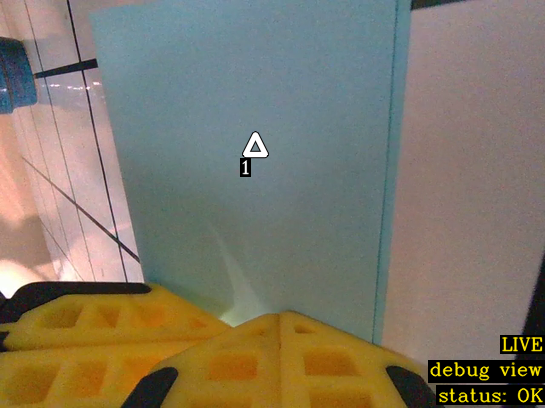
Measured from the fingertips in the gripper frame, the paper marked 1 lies 0.2 inches to the left, 2.0 inches up and 0.4 inches forward.
